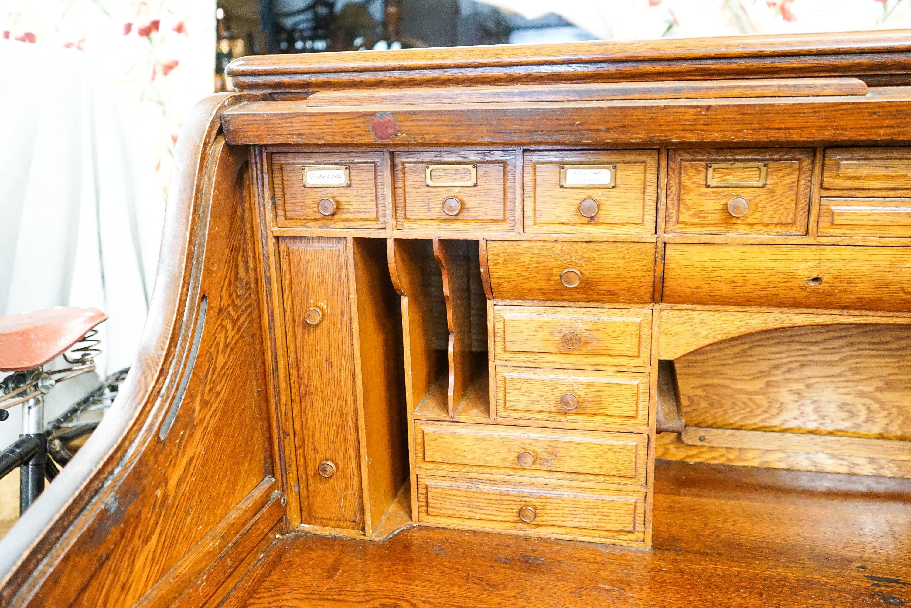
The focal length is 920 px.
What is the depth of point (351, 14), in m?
1.102
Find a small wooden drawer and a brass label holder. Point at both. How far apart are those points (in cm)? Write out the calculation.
Small wooden drawer: at (531, 451), depth ≈ 90.6 cm
Brass label holder: at (735, 165), depth ≈ 79.2 cm
Offset across the image ≈ 31.2 cm
Depth offset = 90.6 - 79.2 = 11.4 cm
Distance = sqrt(offset across the image^2 + depth offset^2) = sqrt(31.2^2 + 11.4^2) = 33.2 cm
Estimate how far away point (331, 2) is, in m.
1.107
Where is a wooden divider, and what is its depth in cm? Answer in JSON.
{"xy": [455, 315], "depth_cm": 93.7}
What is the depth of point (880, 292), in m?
0.793
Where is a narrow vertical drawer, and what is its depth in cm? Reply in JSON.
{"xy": [322, 379], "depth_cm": 90.4}
